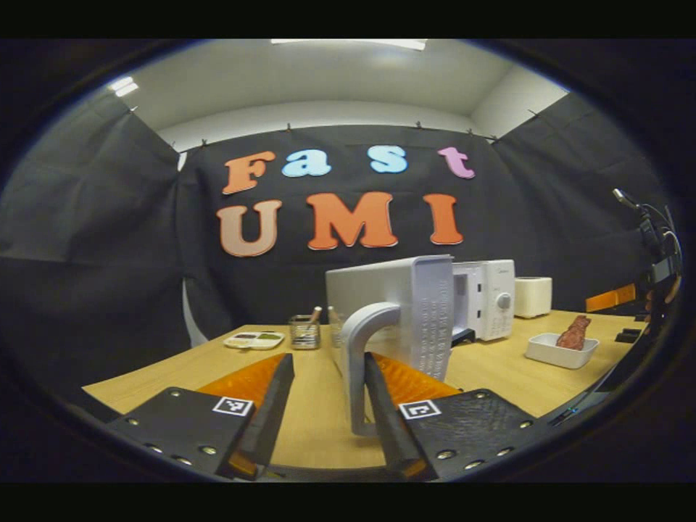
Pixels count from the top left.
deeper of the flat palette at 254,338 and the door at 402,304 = the flat palette
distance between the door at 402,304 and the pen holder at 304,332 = 50.3 centimetres
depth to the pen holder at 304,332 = 57.8 centimetres
